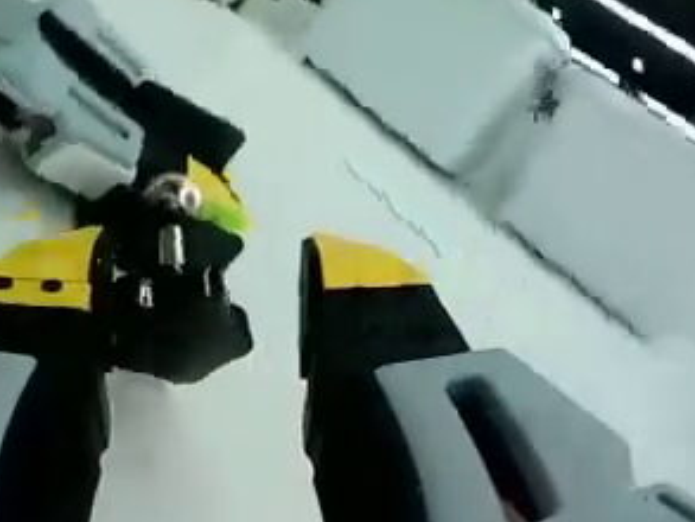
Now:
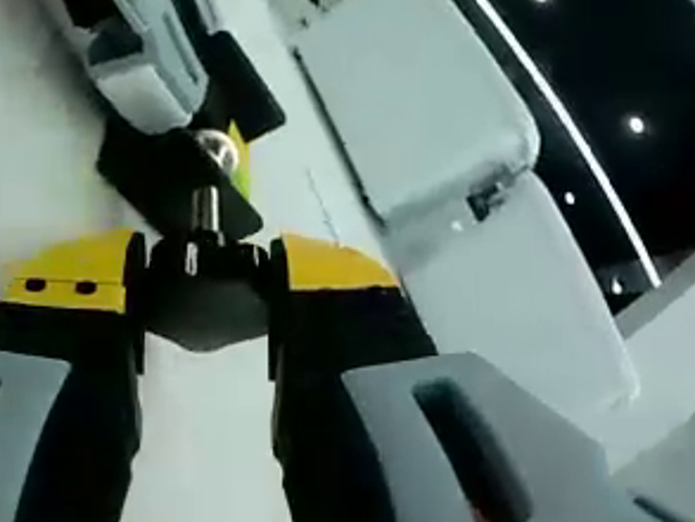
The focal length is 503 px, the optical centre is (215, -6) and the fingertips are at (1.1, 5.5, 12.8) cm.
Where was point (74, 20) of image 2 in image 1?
[6, 126]
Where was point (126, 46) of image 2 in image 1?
[46, 131]
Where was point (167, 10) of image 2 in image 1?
[71, 85]
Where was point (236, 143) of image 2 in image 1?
[197, 178]
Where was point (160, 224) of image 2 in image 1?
[132, 258]
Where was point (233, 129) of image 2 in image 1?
[193, 164]
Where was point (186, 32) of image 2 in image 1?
[104, 96]
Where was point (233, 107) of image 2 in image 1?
[185, 145]
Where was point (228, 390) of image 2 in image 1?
[250, 398]
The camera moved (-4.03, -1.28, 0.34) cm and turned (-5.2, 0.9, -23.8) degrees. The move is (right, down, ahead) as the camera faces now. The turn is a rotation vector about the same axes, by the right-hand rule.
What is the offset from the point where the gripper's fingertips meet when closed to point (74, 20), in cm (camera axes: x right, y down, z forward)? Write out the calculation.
Match in image 1: (6, 126)
Lens distortion: too large to triangulate
Estimated depth ≈ 16.2 cm
Right of the camera ≈ -4.7 cm
Down from the camera ≈ 0.9 cm
Offset = (right, down, depth) − fingertips = (-4.7, 0.9, 16.2) − (1.1, 5.5, 12.8) = (-5.8, -4.6, 3.4) cm
Is that point where the fingertips would close? no
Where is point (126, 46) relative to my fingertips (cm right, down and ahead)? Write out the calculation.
Match in image 1: (46, 131)
Lens distortion: too large to triangulate
Estimated depth ≈ 15.8 cm
Right of the camera = (x − centre x) × depth ÷ focal length = (126 − 215) × 15.8 ÷ 503 = -2.8 cm
Down from the camera = (y − centre y) × depth ÷ focal length = (46 − (-6)) × 15.8 ÷ 503 = 1.6 cm
Offset = (right, down, depth) − fingertips = (-2.8, 1.6, 15.8) − (1.1, 5.5, 12.8) = (-3.9, -3.9, 3.0) cm
Is that point where the fingertips would close? no
